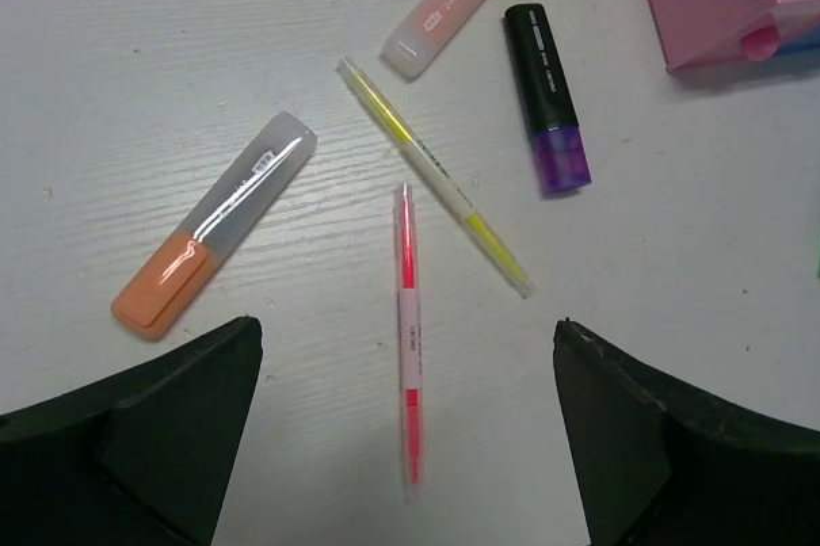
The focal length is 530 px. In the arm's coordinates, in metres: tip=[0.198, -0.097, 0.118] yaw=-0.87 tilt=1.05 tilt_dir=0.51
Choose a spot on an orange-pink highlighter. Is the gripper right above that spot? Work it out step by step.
Orange-pink highlighter: pixel (187, 259)
Spot straight below the gripper: (341, 337)
Gap right in the picture ≈ -0.068 m
Gap up in the picture ≈ 0.033 m
Picture right, in the arm's axes = (cos(yaw), sin(yaw)) = (cos(-0.87), sin(-0.87)) = (0.645, -0.764)
Picture up, in the arm's axes = (-sin(yaw), cos(yaw)) = (0.764, 0.645)
Move = gap right × picture right + gap up × picture up = -0.068 × (0.645, -0.764) + 0.033 × (0.764, 0.645) = (-0.019, 0.073) m
Goal = tip + move = (0.198, -0.097) + (-0.019, 0.073) = (0.179, -0.024) m
Distance to move = √((-0.019)² + 0.073²) = 0.075 m
Lined up (within 0.02 m)? 0.075 ≥ 0.02, so no
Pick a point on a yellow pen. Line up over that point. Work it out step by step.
Yellow pen: pixel (420, 157)
Spot straight below the gripper: (341, 337)
Gap right in the picture ≈ 0.037 m
Gap up in the picture ≈ 0.090 m
Picture right, in the arm's axes = (cos(yaw), sin(yaw)) = (cos(-0.87), sin(-0.87)) = (0.645, -0.764)
Picture up, in the arm's axes = (-sin(yaw), cos(yaw)) = (0.764, 0.645)
Move = gap right × picture right + gap up × picture up = 0.037 × (0.645, -0.764) + 0.090 × (0.764, 0.645) = (0.093, 0.030) m
Goal = tip + move = (0.198, -0.097) + (0.093, 0.030) = (0.291, -0.067) m
Distance to move = √(0.093² + 0.030²) = 0.098 m
Lined up to begin with (within 0.02 m)? 0.098 ≥ 0.02, so no
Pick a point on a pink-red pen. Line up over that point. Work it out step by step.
Pink-red pen: pixel (404, 212)
Spot straight below the gripper: (341, 337)
Gap right in the picture ≈ 0.029 m
Gap up in the picture ≈ 0.063 m
Picture right, in the arm's axes = (cos(yaw), sin(yaw)) = (cos(-0.87), sin(-0.87)) = (0.645, -0.764)
Picture up, in the arm's axes = (-sin(yaw), cos(yaw)) = (0.764, 0.645)
Move = gap right × picture right + gap up × picture up = 0.029 × (0.645, -0.764) + 0.063 × (0.764, 0.645) = (0.067, 0.018) m
Goal = tip + move = (0.198, -0.097) + (0.067, 0.018) = (0.265, -0.079) m
Distance to move = √(0.067² + 0.018²) = 0.069 m
Lined up to begin with (within 0.02 m)? 0.069 ≥ 0.02, so no
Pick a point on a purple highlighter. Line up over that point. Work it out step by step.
Purple highlighter: pixel (544, 90)
Spot straight below the gripper: (341, 337)
Gap right in the picture ≈ 0.102 m
Gap up in the picture ≈ 0.132 m
Picture right, in the arm's axes = (cos(yaw), sin(yaw)) = (cos(-0.87), sin(-0.87)) = (0.645, -0.764)
Picture up, in the arm's axes = (-sin(yaw), cos(yaw)) = (0.764, 0.645)
Move = gap right × picture right + gap up × picture up = 0.102 × (0.645, -0.764) + 0.132 × (0.764, 0.645) = (0.167, 0.007) m
Goal = tip + move = (0.198, -0.097) + (0.167, 0.007) = (0.365, -0.090) m
Distance to move = √(0.167² + 0.007²) = 0.167 m
Lined up to begin with (within 0.02 m)? 0.167 ≥ 0.02, so no
